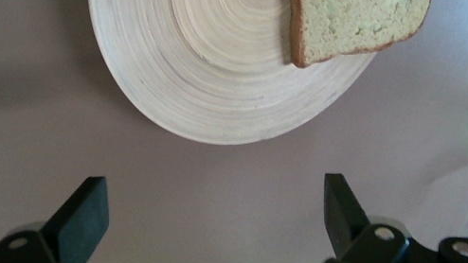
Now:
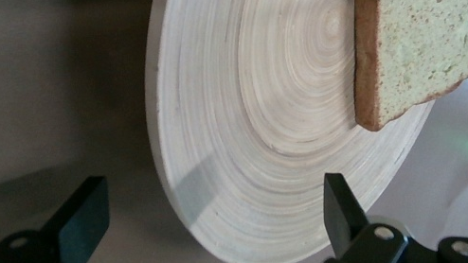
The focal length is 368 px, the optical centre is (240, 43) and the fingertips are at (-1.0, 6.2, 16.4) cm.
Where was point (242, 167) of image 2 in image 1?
[171, 61]
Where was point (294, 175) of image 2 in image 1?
[221, 84]
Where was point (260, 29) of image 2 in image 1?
out of view
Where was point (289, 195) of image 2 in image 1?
[214, 96]
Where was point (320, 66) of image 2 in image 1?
[253, 7]
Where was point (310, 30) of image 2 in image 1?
out of view
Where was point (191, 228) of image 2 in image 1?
[118, 82]
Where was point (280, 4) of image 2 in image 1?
out of view
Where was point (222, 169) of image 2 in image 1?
[151, 56]
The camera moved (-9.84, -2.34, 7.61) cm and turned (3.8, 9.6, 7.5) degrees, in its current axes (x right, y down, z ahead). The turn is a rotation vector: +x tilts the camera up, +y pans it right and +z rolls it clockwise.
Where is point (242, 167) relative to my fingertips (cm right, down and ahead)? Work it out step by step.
In image 1: (171, 61)
Lens distortion: small
With the camera's turn undone = (171, 61) rotated by (-3.8, -9.6, -7.5) degrees = (109, 101)
Shift in x = 109 - 242 = -133 px
Pixels from centre = 109 - 240 = -131 px
Depth = (focal length * move right - pixels from centre * move ahead) / shift = (368 * (-9.84) - (-131) * 7.61) / (-133) = (-3621.12 - (-996.91)) / (-133) = -2624.21 / (-133) = 19.7 cm
Right of the camera = (x - centre x) * depth / focal length = (242 - 240) * 19.7 / 368 = 0.1 cm
Down from the camera = (y - centre y) * depth / focal length = (167 - 43) * 19.7 / 368 = 6.6 cm
From the fingertips = (right, down, depth) - fingertips = (0.1, 6.6, 19.7) - (-1.0, 6.2, 16.4) = (1.1, 0.4, 3.3) cm
Between the fingers? no
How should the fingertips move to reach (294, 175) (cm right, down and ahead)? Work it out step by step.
In image 1: (221, 84)
Lens distortion: small
With the camera's turn undone = (221, 84) rotated by (-3.8, -9.6, -7.5) degrees = (165, 116)
Shift in x = 165 - 294 = -129 px
Pixels from centre = 165 - 240 = -75 px
Depth = (focal length * move right - pixels from centre * move ahead) / shift = (368 * (-9.84) - (-75) * 7.61) / (-129) = (-3621.12 - (-570.75)) / (-129) = -3050.37 / (-129) = 23.6 cm
Right of the camera = (x - centre x) * depth / focal length = (294 - 240) * 23.6 / 368 = 3.5 cm
Down from the camera = (y - centre y) * depth / focal length = (175 - 43) * 23.6 / 368 = 8.5 cm
From the fingertips = (right, down, depth) - fingertips = (3.5, 8.5, 23.6) - (-1.0, 6.2, 16.4) = (4.5, 2.3, 7.2) cm
Between the fingers? no
